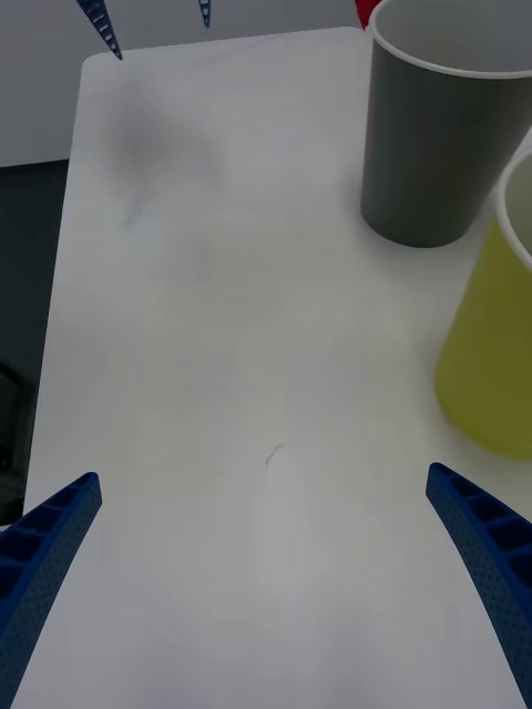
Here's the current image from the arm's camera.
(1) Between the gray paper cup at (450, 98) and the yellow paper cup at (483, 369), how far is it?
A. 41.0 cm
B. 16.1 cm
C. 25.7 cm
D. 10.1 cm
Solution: C
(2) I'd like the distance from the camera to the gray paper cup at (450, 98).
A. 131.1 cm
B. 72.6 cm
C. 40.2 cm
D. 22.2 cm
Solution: C
